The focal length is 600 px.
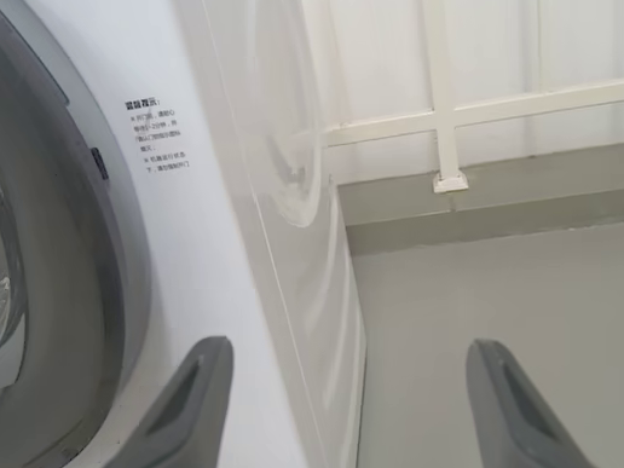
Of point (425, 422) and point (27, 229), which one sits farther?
point (425, 422)

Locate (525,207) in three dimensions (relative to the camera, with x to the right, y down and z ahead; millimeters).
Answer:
(422, -52, 1182)

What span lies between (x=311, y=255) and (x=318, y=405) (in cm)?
15.1

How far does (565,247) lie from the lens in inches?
44.13

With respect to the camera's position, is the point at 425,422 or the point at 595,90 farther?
the point at 595,90

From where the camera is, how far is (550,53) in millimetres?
1244

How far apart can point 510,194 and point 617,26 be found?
0.381 m

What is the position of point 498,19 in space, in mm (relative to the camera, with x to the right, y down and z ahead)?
(374, -428, 1242)

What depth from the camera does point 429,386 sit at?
0.833 metres

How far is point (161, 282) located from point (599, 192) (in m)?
0.988

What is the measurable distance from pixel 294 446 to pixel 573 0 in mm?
1095

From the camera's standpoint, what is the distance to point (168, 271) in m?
0.423

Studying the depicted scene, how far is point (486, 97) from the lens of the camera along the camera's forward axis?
4.263 ft

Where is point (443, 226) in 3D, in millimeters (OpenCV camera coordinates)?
(266, -13, 1218)

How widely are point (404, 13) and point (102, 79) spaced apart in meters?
1.006

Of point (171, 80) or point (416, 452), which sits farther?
point (416, 452)

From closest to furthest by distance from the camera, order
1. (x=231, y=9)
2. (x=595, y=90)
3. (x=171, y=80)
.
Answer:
(x=171, y=80) → (x=231, y=9) → (x=595, y=90)

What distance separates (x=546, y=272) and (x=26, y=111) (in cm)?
93.1

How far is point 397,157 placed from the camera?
140.2 centimetres

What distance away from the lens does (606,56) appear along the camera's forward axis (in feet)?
4.029

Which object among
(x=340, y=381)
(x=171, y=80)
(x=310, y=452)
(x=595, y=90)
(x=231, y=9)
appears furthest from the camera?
(x=595, y=90)

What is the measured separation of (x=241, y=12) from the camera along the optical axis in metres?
0.466

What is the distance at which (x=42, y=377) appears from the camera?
16.98 inches
